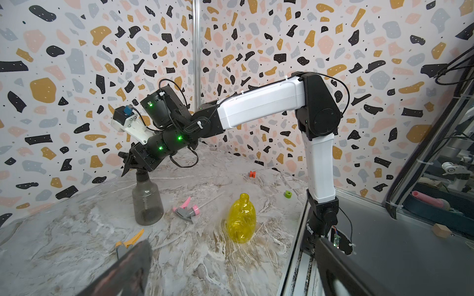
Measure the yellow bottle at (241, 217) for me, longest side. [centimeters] About 13.0 centimeters
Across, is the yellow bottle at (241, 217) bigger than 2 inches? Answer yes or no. Yes
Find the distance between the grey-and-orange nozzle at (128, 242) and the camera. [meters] About 0.445 meters
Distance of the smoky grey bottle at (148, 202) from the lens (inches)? About 19.0 inches
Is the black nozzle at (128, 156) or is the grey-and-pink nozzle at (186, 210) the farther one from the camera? The grey-and-pink nozzle
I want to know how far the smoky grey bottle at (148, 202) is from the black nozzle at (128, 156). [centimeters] About 14.6 centimeters
